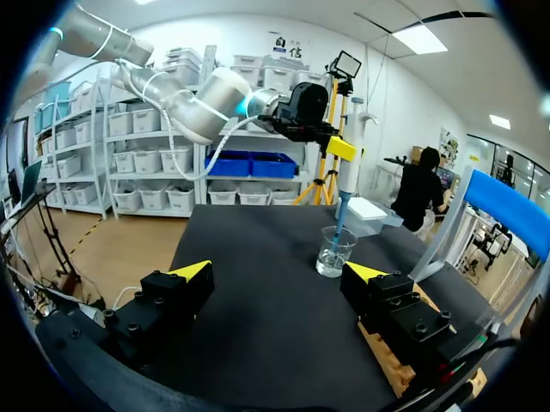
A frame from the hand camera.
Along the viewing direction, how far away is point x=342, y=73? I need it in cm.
127.9 cm
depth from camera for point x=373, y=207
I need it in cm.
49.2 cm
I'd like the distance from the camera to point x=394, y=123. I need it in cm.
229.3 cm
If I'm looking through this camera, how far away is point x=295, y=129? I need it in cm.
27.1 cm
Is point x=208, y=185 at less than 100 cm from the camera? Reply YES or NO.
NO
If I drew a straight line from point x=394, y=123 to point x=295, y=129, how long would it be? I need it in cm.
295.2 cm
